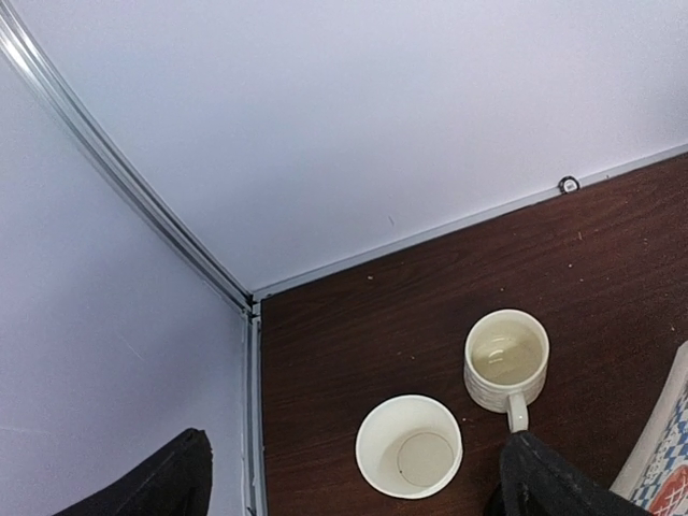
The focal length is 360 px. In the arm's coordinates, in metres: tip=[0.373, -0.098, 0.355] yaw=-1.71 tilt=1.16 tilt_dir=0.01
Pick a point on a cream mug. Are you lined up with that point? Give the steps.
Cream mug: at (507, 343)
Spot straight below the gripper: (456, 504)
Offset right in the image ≈ 0.086 m
Offset up in the image ≈ 0.176 m
Image right, in the arm's axes = (cos(yaw), sin(yaw)) = (cos(-1.71), sin(-1.71)) = (-0.139, -0.990)
Image up, in the arm's axes = (-sin(yaw), cos(yaw)) = (0.990, -0.139)
Move = offset right × image right + offset up × image up = 0.086 × (-0.139, -0.990) + 0.176 × (0.990, -0.139) = (0.162, -0.110) m
New position = tip + move = (0.373, -0.098) + (0.162, -0.110) = (0.535, -0.208) m
Length of the move = √(0.162² + (-0.110)²) = 0.196 m
Lined up (within 0.02 m)? 0.196 ≥ 0.02, so no
